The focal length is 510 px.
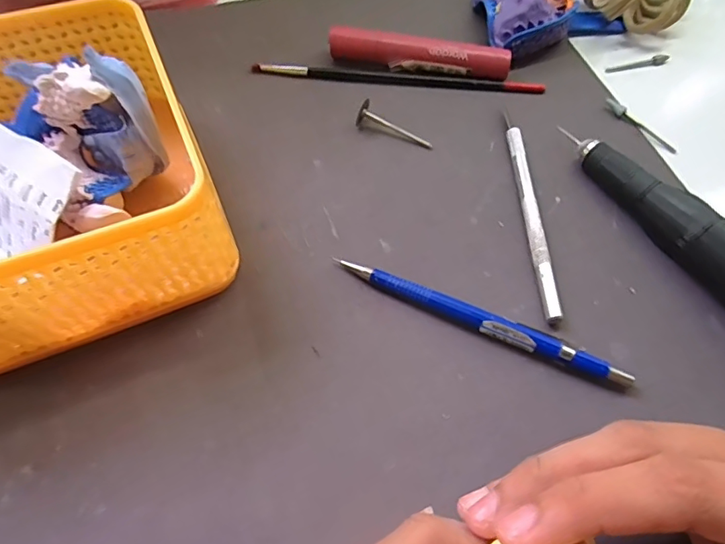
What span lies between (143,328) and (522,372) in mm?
165

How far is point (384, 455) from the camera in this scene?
7.85 inches

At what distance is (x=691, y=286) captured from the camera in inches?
9.06

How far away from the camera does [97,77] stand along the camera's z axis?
203 millimetres

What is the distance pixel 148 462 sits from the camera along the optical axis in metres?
0.202

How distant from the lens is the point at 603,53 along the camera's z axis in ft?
1.051

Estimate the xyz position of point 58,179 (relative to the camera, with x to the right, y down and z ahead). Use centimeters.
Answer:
(-11.6, -3.5, 21.0)

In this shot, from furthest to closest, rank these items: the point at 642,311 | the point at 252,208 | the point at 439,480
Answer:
the point at 252,208, the point at 642,311, the point at 439,480

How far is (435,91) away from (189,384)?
0.208 meters

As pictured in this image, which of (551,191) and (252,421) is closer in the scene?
(252,421)

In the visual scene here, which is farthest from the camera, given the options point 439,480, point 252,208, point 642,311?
point 252,208

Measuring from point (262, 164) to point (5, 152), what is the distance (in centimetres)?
10.4

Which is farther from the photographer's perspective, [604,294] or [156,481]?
[604,294]

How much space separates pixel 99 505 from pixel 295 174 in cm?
16.7

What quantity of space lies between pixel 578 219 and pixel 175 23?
0.274 m

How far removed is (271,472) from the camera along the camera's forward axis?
0.198 meters

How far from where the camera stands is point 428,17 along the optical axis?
1.079 feet

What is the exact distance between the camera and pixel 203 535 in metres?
0.189

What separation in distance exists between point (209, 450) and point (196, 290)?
67 millimetres

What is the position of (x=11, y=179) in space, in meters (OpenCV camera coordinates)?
(-0.137, -0.036, 0.216)

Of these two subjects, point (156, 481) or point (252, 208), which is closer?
point (156, 481)

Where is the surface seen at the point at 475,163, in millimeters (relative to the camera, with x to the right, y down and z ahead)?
(62, -59, 273)

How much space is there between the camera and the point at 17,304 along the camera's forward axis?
0.191 meters
